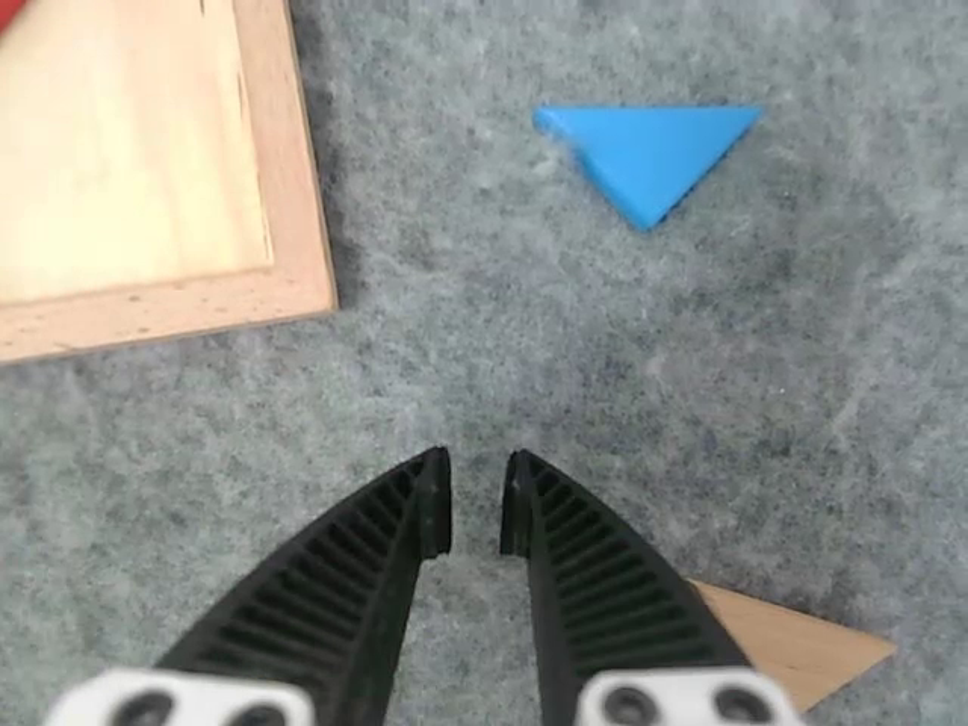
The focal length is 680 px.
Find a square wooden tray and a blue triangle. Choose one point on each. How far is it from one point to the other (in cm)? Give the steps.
Square wooden tray: at (162, 210), depth: about 13.7 cm
Blue triangle: at (643, 155), depth: about 14.4 cm
Gap in the image plane: about 9.9 cm
Depth gap = 14.4 - 13.7 = 0.7 cm
Total distance = sqrt(gap in the image plane^2 + depth gap^2) = sqrt(9.9^2 + 0.7^2) = 9.9 cm
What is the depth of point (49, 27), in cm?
13.3
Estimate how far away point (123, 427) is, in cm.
13.7
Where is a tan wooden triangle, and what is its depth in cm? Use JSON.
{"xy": [808, 654], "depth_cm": 15.0}
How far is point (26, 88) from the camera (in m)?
0.133
